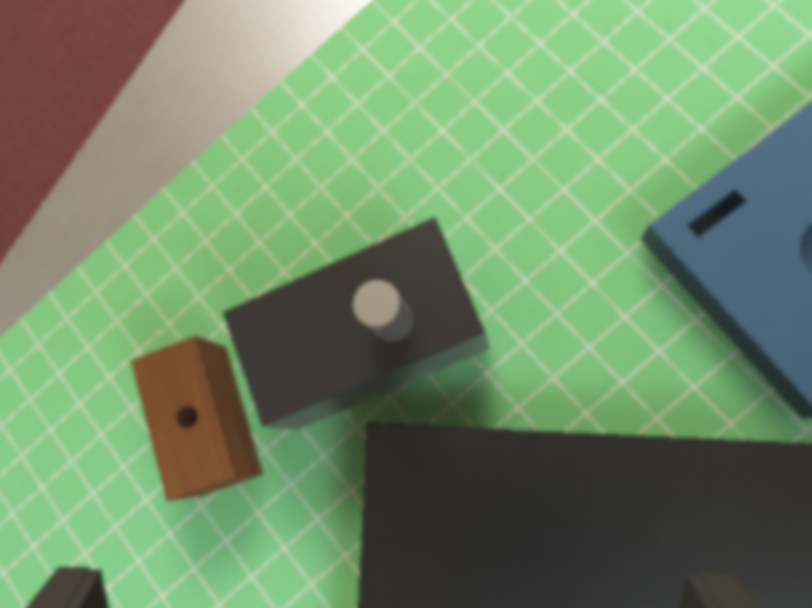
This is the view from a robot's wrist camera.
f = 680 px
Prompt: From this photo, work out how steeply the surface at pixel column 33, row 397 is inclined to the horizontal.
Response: approx. 0 deg

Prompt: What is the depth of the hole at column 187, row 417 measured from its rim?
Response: approx. 0.7 inches

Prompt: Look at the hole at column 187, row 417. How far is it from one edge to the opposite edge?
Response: approx. 0.4 inches

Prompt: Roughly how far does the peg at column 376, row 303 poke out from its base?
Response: approx. 1.2 inches

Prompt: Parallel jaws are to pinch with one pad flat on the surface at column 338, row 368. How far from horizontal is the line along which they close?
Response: approx. 90 deg

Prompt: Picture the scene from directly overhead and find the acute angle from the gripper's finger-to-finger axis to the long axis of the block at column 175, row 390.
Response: approx. 71 deg

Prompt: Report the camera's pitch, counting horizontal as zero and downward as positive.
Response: approx. 75 deg

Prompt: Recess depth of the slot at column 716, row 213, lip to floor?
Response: approx. 0.5 inches

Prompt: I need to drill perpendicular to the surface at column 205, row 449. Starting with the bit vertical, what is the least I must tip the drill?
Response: approx. 0 deg

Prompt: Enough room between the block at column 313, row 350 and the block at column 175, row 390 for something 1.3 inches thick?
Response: nope

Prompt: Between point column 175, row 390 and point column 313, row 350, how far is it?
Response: approx. 2.5 inches

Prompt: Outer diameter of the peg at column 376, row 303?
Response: approx. 0.6 inches

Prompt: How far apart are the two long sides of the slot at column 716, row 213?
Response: approx. 0.3 inches

